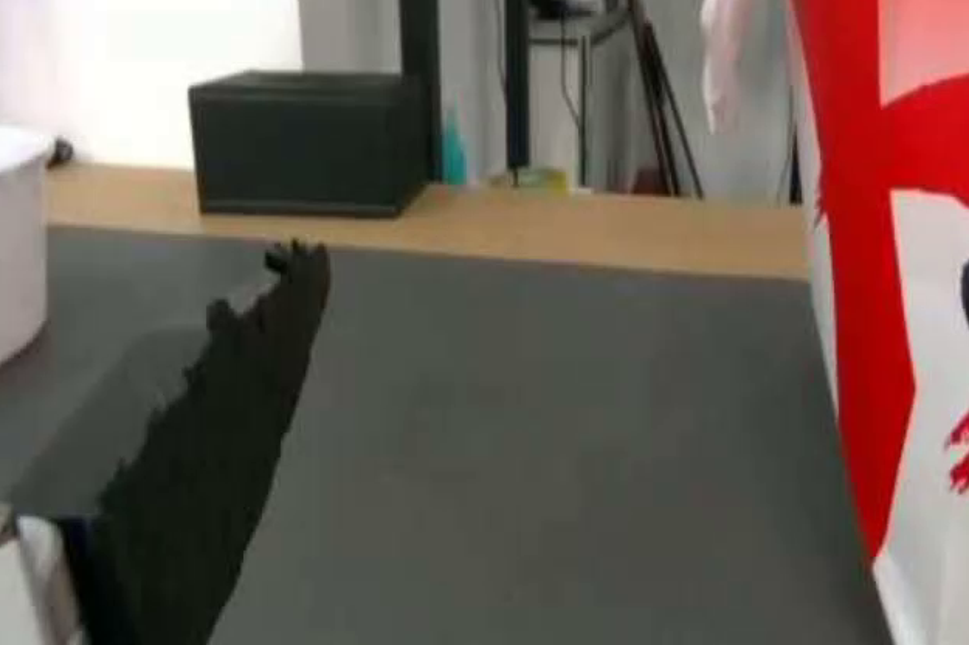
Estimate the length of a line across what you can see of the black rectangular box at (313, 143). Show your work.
Real size ≈ 22.7 cm
Endpoints: (195, 141), (427, 146)
Apparent size = √((427 − 195)² + (146 − 141)²) = 232 px
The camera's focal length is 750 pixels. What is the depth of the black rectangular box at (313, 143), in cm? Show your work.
Distance = focal length × real size ÷ apparent size = 750 × 22.7 ÷ 232 = 73.4 cm
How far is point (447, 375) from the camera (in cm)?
47.6
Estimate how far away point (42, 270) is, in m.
0.492
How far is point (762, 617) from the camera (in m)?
0.312
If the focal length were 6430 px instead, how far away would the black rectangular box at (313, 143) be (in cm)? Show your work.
Distance = focal length × real size ÷ apparent size = 6430 × 22.7 ÷ 232 = 629.1 cm
